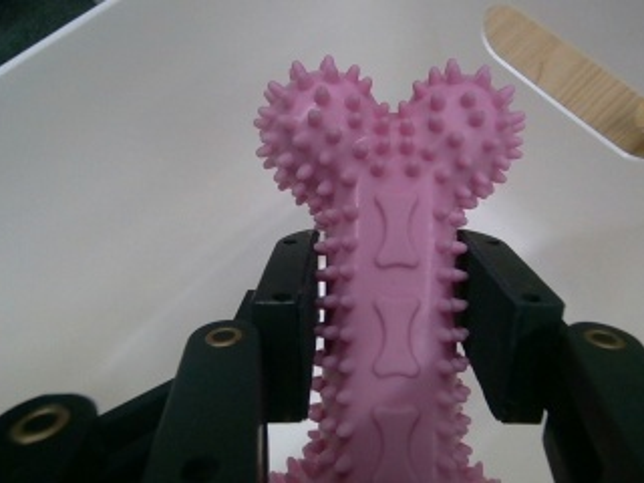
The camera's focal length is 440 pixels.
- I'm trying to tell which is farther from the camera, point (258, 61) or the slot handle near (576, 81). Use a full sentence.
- From the camera's viewpoint, the farther of point (258, 61) and the slot handle near (576, 81) is the slot handle near (576, 81).
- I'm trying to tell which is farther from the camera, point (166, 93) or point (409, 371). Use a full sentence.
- From the camera's viewpoint, the farther of point (166, 93) and point (409, 371) is point (166, 93).
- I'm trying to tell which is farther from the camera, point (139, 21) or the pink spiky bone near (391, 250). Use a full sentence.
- From the camera's viewpoint, the farther of point (139, 21) and the pink spiky bone near (391, 250) is point (139, 21).
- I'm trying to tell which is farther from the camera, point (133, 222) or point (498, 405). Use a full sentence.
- From the camera's viewpoint, the farther of point (133, 222) and point (498, 405) is point (133, 222).
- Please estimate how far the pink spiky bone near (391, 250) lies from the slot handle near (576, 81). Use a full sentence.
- The segment joining the pink spiky bone near (391, 250) and the slot handle near (576, 81) has a length of 271 mm.
